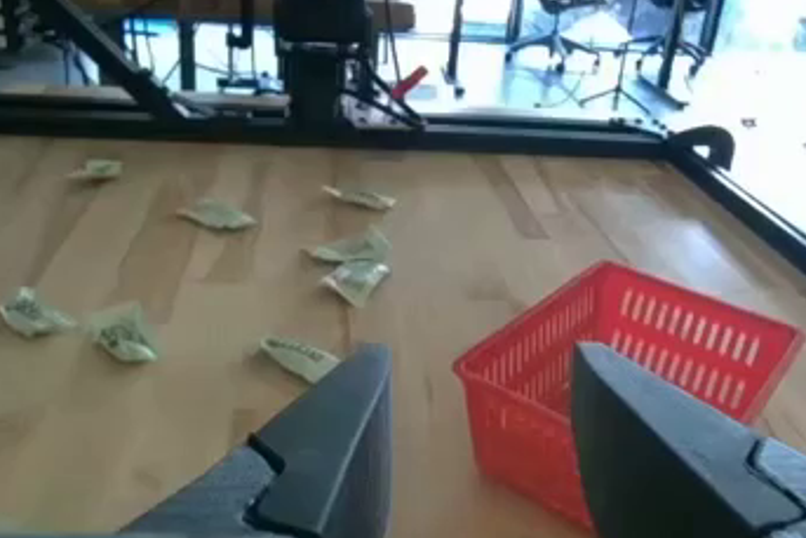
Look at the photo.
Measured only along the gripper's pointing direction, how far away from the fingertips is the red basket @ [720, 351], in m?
0.260 meters
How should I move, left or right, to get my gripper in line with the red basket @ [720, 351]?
Right
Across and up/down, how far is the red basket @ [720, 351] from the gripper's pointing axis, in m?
Right 0.142 meters, then down 0.132 meters
